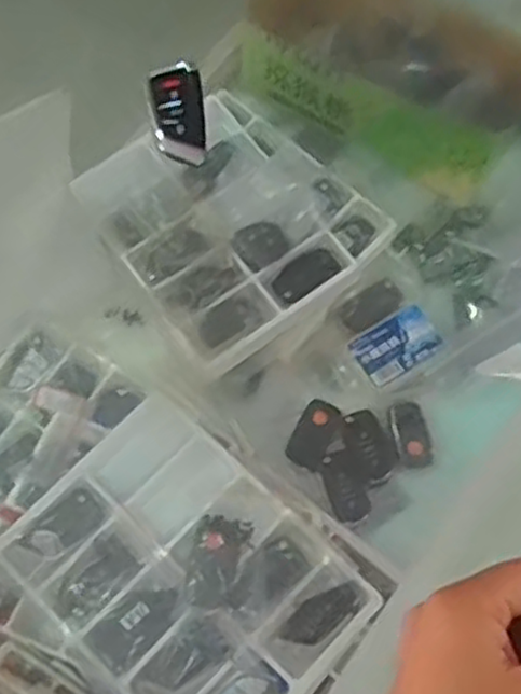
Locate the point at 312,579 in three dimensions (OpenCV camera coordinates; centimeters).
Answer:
(3.8, 17.0, 56.9)

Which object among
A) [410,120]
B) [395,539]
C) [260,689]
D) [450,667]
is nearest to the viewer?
[450,667]

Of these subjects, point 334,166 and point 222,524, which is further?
point 334,166

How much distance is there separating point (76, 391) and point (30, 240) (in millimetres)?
152

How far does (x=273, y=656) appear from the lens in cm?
55.2

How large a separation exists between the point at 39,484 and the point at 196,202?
0.993 feet

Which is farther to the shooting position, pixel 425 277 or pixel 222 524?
pixel 425 277

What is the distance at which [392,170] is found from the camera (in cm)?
81.3

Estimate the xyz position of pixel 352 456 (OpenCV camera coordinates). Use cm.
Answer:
(8.4, 10.1, 72.0)

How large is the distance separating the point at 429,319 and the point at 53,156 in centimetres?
39.0

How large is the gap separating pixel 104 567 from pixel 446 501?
1.021 feet

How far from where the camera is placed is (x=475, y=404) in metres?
0.719

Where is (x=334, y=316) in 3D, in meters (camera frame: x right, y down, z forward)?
(0.075, -0.031, 0.788)

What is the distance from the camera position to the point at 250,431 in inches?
29.40

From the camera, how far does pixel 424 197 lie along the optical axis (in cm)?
80.3

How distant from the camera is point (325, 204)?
29.70 inches

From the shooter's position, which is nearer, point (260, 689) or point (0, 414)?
point (260, 689)

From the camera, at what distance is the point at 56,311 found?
0.806 meters

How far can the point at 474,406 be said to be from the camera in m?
0.719

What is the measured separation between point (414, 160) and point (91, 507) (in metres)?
0.462

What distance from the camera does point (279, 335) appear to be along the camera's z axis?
0.748 meters

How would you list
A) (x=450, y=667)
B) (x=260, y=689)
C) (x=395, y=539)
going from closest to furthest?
(x=450, y=667)
(x=260, y=689)
(x=395, y=539)

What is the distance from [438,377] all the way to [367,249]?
142 mm
